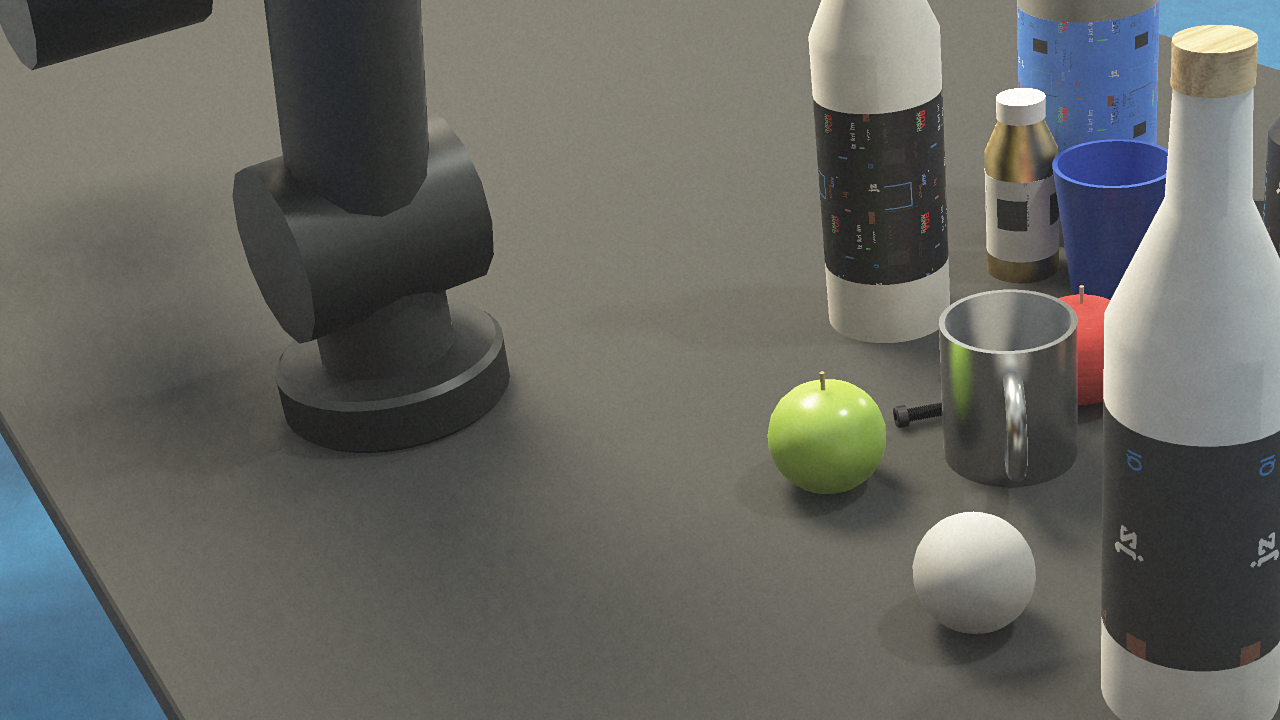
The picture puts the ball located at (x=974, y=572) at a depth of 0.815m.
The picture puts the mug located at (x=1009, y=391) at a depth of 0.902m.
The picture puts the cup located at (x=1107, y=211) at a depth of 1.074m.
The picture puts the bottle located at (x=1021, y=191) at a depth of 1.121m.
The picture puts the spot at pixel (x=1068, y=321) at a depth of 0.947m.
The picture puts the spot at pixel (x=997, y=179) at a depth of 1.126m.
The estimated depth of the spot at pixel (x=273, y=337) from the camera is 1.208m.
